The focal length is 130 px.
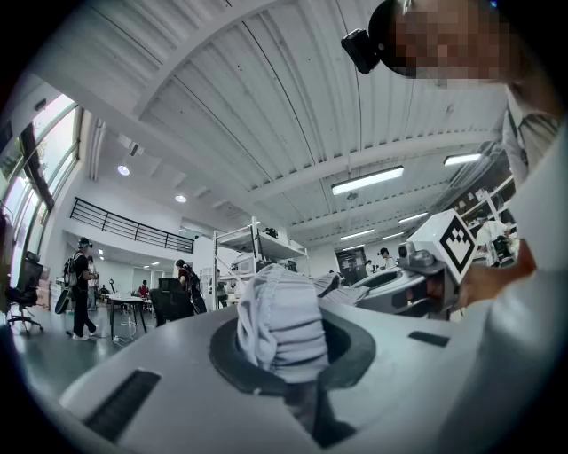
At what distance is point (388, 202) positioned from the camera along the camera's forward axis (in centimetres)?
304.4

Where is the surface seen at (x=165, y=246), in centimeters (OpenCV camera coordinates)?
(-565.1, 88.1, 502.4)

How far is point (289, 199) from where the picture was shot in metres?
2.715

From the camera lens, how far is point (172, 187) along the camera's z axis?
5699mm

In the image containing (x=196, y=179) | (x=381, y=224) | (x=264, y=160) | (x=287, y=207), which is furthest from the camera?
(x=381, y=224)

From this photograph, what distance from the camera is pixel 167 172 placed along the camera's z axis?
15.648ft

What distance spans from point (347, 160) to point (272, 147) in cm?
106.2

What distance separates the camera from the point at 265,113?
1.139 meters

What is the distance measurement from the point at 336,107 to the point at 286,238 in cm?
300.3

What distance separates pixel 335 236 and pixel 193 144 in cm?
500.0

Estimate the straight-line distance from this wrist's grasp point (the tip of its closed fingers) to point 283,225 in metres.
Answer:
3.382

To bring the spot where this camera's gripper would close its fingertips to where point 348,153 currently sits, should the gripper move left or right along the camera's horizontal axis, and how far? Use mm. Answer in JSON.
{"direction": "right", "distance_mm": 879}

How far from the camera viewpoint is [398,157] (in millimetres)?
1726

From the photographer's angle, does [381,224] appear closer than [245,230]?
No

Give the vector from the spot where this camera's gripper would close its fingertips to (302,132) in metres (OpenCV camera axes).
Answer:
(0.187, -1.181, 1.276)

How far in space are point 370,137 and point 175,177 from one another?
300.04 inches

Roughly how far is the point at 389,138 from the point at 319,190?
147.2 cm

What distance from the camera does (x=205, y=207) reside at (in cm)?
756.1

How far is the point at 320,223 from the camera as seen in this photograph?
11.987ft

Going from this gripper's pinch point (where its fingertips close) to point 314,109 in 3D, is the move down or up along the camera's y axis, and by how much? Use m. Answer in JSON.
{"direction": "up", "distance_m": 1.298}

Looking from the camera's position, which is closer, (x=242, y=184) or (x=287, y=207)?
(x=242, y=184)

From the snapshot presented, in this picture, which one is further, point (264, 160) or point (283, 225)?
point (283, 225)

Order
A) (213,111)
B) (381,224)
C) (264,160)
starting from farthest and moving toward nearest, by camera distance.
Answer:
(381,224) > (264,160) > (213,111)

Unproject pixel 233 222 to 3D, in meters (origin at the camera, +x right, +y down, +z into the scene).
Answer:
(-3.788, -0.387, 9.407)

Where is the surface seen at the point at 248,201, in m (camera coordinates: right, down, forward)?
(-0.627, -0.440, 2.215)

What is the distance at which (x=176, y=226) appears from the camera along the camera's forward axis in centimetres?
579.8

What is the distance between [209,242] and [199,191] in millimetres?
3027
